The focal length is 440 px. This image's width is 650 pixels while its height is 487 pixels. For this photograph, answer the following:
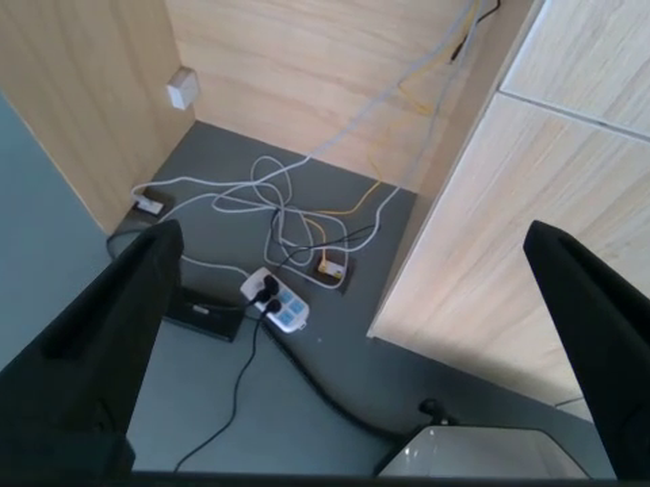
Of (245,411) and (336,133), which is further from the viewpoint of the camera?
(336,133)

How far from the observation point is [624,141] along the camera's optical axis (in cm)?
41.3

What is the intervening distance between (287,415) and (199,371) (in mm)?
214

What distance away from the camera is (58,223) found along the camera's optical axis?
110.4 cm

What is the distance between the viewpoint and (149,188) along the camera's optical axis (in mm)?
1164

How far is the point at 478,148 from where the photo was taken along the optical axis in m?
0.48

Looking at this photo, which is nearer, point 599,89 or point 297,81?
point 599,89

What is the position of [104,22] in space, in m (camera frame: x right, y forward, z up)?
(-0.426, 0.878, 0.429)

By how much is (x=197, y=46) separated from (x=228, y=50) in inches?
3.27

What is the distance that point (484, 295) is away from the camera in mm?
710

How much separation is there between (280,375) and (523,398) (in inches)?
21.36

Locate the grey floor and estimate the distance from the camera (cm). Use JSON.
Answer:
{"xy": [2, 203], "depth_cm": 111.7}

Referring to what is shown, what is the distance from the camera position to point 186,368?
975 mm

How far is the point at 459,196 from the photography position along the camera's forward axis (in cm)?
54.7

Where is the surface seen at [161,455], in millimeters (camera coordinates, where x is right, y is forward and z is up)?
(-325, 894, -423)

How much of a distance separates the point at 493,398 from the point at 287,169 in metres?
0.76

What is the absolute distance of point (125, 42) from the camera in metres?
0.94
